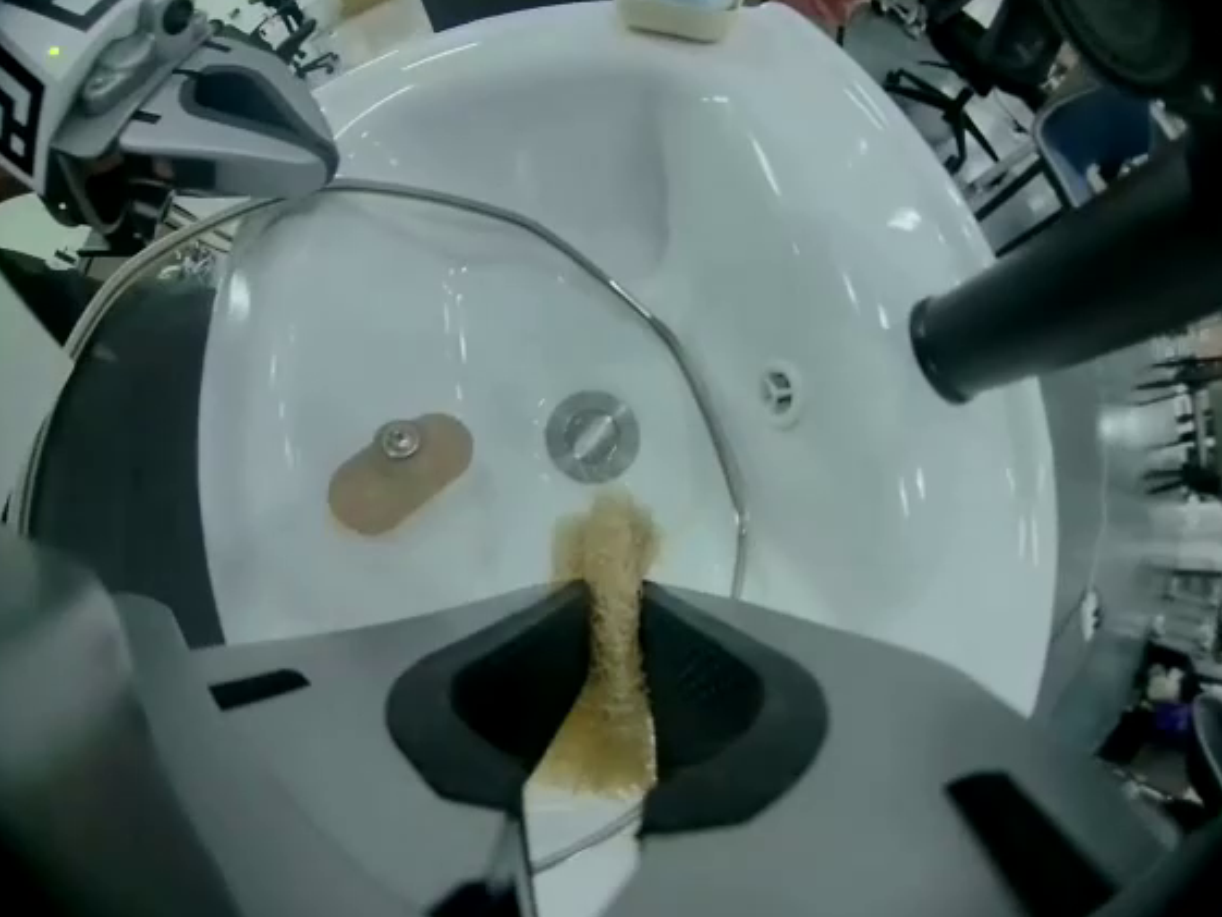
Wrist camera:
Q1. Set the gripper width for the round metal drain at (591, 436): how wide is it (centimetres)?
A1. 6.0 cm

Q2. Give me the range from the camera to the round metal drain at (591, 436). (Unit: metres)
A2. 0.208 m

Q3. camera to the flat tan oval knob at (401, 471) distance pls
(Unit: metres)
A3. 0.119 m

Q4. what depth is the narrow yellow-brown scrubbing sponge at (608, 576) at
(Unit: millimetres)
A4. 104 mm

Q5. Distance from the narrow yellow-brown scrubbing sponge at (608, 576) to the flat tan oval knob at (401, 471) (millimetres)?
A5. 91 mm

